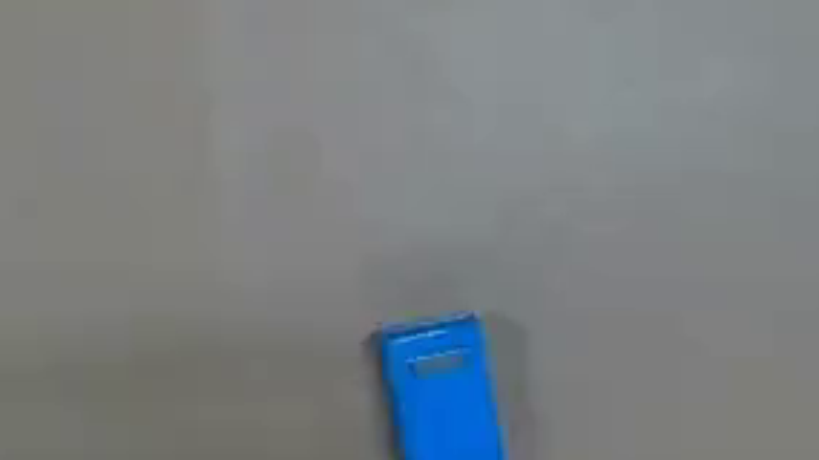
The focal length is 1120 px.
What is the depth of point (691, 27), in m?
0.60
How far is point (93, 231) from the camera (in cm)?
61.0
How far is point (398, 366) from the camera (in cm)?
58.4
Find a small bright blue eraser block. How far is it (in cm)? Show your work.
Location: (438, 375)
Opposite edges: (398, 430), (494, 413)
Apparent size = √((494 − 398)² + (430 − 413)²) = 97 px
Actual size ≈ 5.2 cm
Depth = focal length × actual size / apparent size = 1120 × 5.2 / 97 = 60.0 cm
